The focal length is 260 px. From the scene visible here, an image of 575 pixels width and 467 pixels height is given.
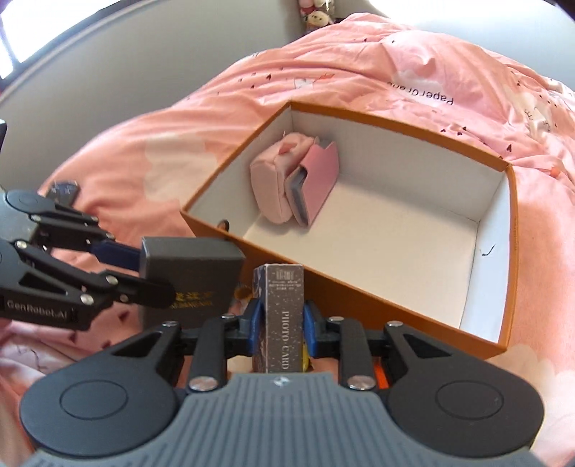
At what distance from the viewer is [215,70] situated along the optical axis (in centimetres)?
125.8

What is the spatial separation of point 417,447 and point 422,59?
26.74 inches

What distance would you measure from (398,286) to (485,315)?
0.113 m

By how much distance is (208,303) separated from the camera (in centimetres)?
19.1

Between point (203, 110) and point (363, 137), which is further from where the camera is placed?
point (203, 110)

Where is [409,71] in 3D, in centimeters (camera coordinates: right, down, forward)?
(29.3, -39.8, 47.9)

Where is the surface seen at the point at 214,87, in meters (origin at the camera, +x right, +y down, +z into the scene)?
(-0.153, -0.348, 0.514)

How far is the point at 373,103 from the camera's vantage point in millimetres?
440

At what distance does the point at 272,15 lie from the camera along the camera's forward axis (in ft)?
4.054

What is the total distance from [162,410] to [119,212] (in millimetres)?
299

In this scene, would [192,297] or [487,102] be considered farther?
[487,102]

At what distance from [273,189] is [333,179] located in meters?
0.102

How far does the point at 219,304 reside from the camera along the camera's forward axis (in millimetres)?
198

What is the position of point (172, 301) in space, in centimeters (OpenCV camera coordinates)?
(-7.3, 3.8, 16.3)

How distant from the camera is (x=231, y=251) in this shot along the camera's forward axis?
0.643ft

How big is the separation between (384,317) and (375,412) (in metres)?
0.146

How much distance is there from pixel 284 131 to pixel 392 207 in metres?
0.176

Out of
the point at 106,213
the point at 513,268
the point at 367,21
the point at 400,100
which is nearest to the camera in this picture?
the point at 513,268

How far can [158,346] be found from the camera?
7.2cm

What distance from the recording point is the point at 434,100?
1.544 ft

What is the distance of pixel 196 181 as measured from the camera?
1.066ft

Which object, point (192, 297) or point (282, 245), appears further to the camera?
point (282, 245)

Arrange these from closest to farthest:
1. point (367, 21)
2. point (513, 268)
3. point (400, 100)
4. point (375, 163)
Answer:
point (513, 268)
point (375, 163)
point (400, 100)
point (367, 21)
